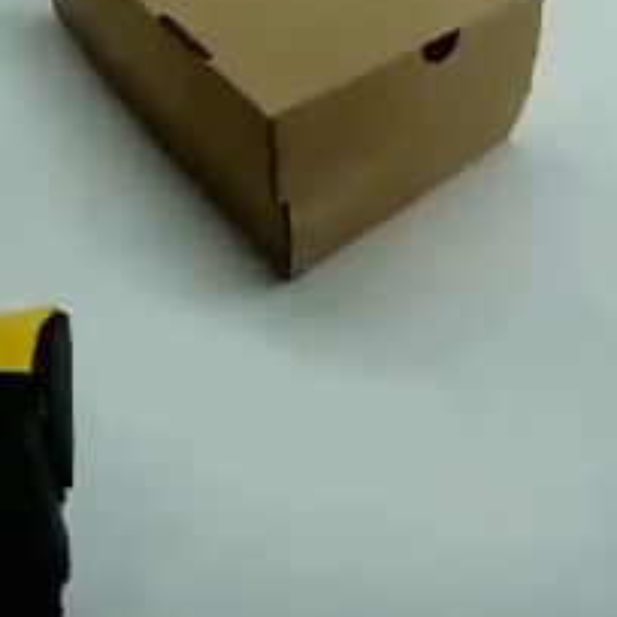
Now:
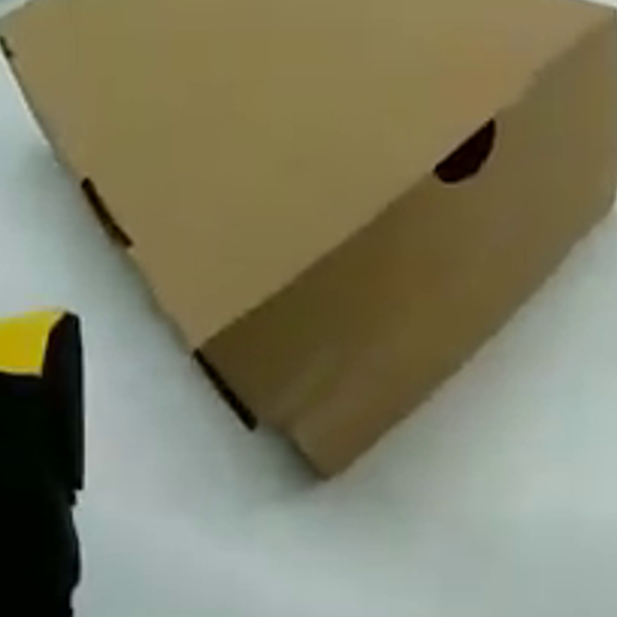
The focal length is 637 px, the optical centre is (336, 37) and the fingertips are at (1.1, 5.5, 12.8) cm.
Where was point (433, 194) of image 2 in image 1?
[415, 66]
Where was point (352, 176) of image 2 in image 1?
[366, 43]
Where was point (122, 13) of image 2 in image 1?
out of view
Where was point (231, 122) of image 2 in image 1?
out of view
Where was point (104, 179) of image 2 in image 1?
[178, 17]
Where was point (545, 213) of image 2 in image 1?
[472, 116]
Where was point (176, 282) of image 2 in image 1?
[252, 79]
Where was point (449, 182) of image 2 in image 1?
[427, 61]
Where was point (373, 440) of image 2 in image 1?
[324, 257]
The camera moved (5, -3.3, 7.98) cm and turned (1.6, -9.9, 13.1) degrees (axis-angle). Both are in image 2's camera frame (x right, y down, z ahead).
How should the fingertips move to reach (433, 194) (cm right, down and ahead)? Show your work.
In image 1: (415, 66)
Lens distortion: small
With the camera's turn undone = (415, 66) rotated by (-1.6, 9.9, -13.1) degrees = (536, 53)
Parallax in y = 53 − 194 = -141 px
Pixels from centre = 53 − 37 = 16 px
Depth = (focal length × move down − pixels from centre × move ahead) / parallax = (637 × (-3.3) − 16 × 7.98) / (-141) = (-2102.1 − 127.68) / (-141) = -2229.78 / (-141) = 15.8 cm
Right of the camera = (x − centre x) × depth / focal length = (433 − 336) × 15.8 / 637 = 2.4 cm
Down from the camera = (y − centre y) × depth / focal length = (194 − 37) × 15.8 / 637 = 3.9 cm
Offset = (right, down, depth) − fingertips = (2.4, 3.9, 15.8) − (1.1, 5.5, 12.8) = (1.3, -1.6, 3.0) cm
Between the fingers? no
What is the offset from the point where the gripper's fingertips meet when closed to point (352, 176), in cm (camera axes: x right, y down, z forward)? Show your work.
In image 1: (366, 43)
Lens distortion: small
With the camera's turn undone = (366, 43) rotated by (-1.6, 9.9, -13.1) degrees = (480, 41)
Parallax in y = 41 − 176 = -135 px
Pixels from centre = 41 − 37 = 4 px
Depth = (focal length × move down − pixels from centre × move ahead) / parallax = (637 × (-3.3) − 4 × 7.98) / (-135) = (-2102.1 − 31.92) / (-135) = -2134.02 / (-135) = 15.8 cm
Right of the camera = (x − centre x) × depth / focal length = (352 − 336) × 15.8 / 637 = 0.4 cm
Down from the camera = (y − centre y) × depth / focal length = (176 − 37) × 15.8 / 637 = 3.4 cm
Offset = (right, down, depth) − fingertips = (0.4, 3.4, 15.8) − (1.1, 5.5, 12.8) = (-0.7, -2.1, 3.0) cm
Between the fingers? no
